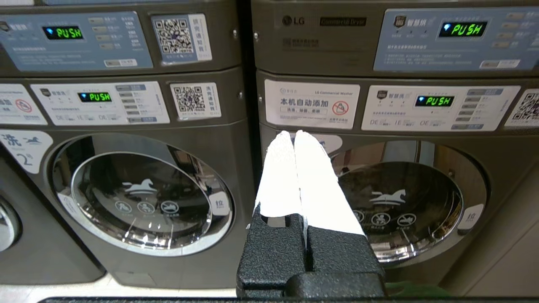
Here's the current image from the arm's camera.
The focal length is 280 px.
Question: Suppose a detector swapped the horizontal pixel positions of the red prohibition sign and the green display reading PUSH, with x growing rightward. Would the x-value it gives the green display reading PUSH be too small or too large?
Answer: too small

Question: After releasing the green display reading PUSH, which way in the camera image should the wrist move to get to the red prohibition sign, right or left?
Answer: left

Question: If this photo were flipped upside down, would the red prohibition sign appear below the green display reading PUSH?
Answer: no

